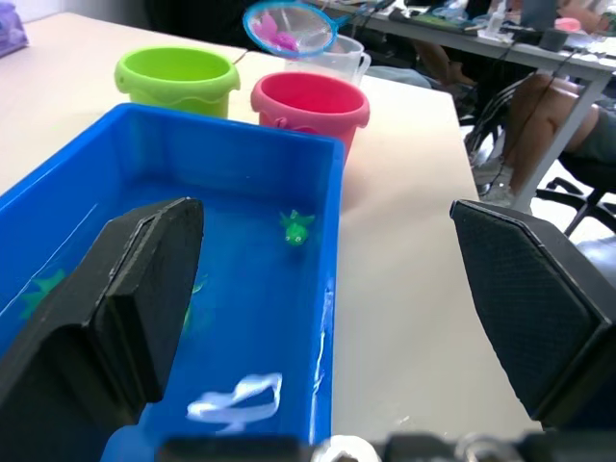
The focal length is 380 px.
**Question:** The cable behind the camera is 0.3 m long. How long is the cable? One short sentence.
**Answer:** The cable is 0.3 m long.

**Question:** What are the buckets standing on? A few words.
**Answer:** A pale tabletop

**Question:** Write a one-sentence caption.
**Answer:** A gripper reaches over a blue bin holding small green toys, with colourful buckets and a net behind it.

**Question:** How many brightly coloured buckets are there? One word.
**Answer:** Two

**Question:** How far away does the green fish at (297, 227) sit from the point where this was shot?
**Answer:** 32.7 cm

